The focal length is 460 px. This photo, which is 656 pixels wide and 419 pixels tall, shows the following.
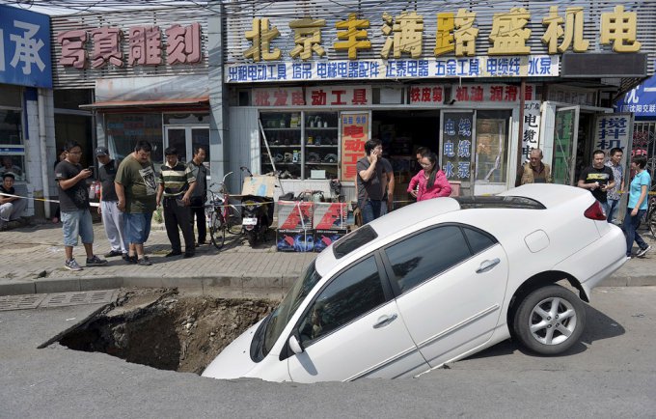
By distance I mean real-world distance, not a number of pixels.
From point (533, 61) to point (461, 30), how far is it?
154cm

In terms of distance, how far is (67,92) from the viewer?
12.7 metres

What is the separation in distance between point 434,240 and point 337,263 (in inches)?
31.2

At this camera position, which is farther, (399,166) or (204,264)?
(399,166)

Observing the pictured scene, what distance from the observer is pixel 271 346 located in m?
3.48

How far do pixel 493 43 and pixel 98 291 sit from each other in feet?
27.4

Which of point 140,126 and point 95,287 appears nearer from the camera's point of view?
point 95,287

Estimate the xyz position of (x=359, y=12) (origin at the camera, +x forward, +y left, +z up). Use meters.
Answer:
(9.52, -0.65, 4.12)

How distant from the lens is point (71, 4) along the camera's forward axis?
10148 mm

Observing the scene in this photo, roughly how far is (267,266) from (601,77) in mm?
7417

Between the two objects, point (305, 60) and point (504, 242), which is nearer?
point (504, 242)

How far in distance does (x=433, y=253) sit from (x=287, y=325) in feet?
4.14

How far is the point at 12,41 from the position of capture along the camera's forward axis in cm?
1028

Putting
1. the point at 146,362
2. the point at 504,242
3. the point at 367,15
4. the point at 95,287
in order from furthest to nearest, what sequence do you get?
the point at 367,15, the point at 95,287, the point at 146,362, the point at 504,242

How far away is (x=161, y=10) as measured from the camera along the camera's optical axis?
400 inches

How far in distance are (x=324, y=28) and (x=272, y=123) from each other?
7.85 ft

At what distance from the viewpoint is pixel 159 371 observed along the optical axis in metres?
3.79

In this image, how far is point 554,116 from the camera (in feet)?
31.4

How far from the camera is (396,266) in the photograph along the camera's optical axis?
3.52m

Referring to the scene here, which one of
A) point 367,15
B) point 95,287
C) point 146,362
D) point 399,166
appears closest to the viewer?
point 146,362

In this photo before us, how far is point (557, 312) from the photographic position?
12.3 feet

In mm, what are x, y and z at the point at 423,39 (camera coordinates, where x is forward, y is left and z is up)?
(9352, -1948, 3490)

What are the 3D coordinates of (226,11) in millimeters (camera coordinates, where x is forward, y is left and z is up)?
(9984, 2227, 4339)
